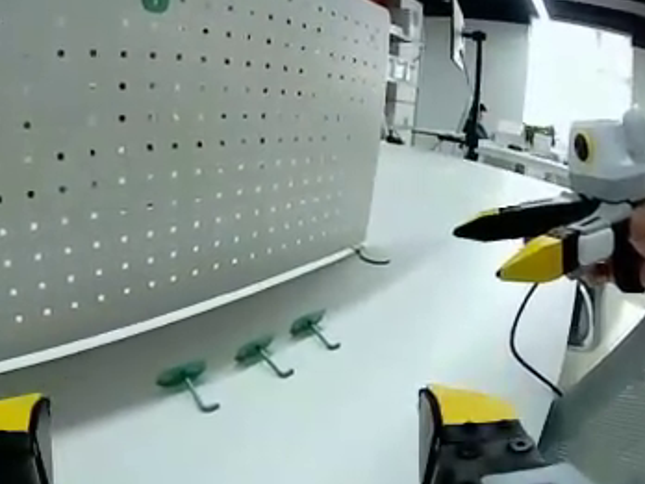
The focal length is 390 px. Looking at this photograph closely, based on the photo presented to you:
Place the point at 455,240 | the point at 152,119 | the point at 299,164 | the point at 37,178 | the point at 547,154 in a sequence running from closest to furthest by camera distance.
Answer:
the point at 37,178 < the point at 152,119 < the point at 299,164 < the point at 455,240 < the point at 547,154

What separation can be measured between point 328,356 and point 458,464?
11.94 inches

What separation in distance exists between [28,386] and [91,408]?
0.06 metres

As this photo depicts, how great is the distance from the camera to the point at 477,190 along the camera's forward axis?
123.3 cm

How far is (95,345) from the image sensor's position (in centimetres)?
30.9

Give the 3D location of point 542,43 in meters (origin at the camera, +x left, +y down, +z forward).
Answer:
(-3.189, -2.533, 4.261)

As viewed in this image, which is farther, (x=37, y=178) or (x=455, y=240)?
(x=455, y=240)

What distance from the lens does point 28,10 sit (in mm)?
175

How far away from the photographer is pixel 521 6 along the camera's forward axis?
4.20 m

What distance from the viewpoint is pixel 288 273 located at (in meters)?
0.51

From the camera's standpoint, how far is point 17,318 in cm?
24.3

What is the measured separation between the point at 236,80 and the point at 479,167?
5.435ft

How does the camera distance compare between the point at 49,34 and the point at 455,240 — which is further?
the point at 455,240

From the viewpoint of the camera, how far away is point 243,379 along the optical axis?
320 mm

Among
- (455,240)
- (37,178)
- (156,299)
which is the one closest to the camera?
(37,178)

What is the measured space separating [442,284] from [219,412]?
1.239 ft

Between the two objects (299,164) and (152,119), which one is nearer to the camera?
(152,119)

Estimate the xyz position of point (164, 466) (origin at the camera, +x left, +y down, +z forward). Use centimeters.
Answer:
(9.7, 15.5, 21.9)

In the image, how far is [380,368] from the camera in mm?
364

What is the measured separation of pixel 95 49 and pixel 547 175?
3.74m

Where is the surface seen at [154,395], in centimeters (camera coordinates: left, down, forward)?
(12.8, 12.7, 27.7)

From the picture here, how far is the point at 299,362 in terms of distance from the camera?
355 millimetres

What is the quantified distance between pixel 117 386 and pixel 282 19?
0.38m
